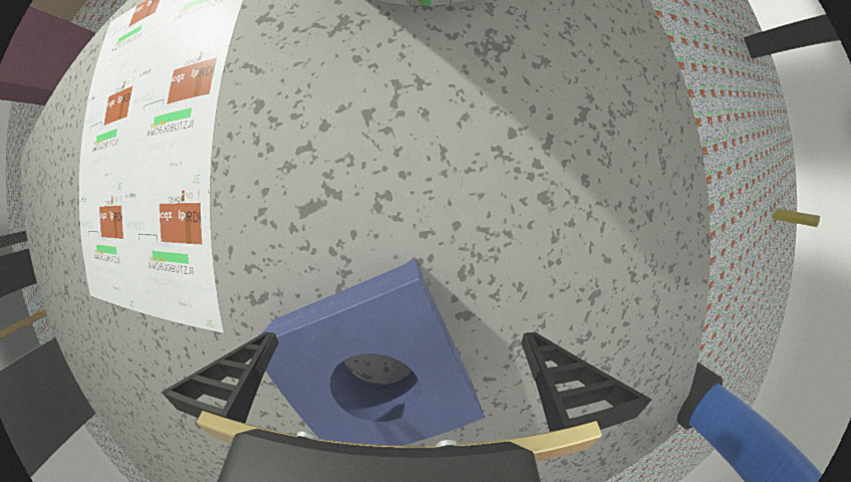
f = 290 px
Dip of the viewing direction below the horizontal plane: 80°
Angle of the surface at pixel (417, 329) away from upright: 90°
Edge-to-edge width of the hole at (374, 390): 49 mm
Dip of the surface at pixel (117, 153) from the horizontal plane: 0°
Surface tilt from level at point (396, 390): 90°
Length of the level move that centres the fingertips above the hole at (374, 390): 47 mm
